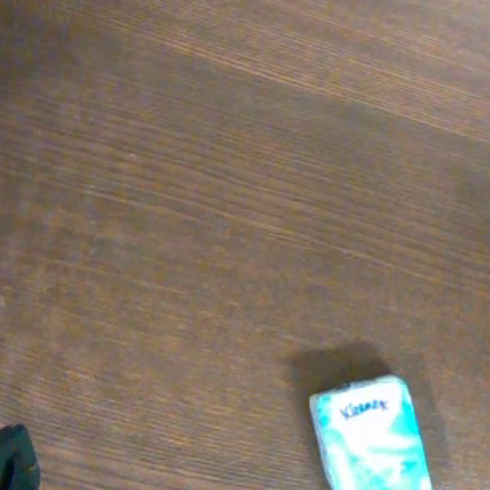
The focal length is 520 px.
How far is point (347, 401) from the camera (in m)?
0.281
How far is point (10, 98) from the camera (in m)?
0.320
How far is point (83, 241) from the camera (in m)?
0.307
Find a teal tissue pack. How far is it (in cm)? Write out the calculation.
Pixel: (363, 412)
Opposite edges: (324, 467), (421, 445)
Apparent size = √((421 - 324)² + (467 - 445)²) = 99 px
True size ≈ 5.3 cm
Distance from the camera = focal length × true size / apparent size = 520 × 5.3 / 99 = 27.8 cm
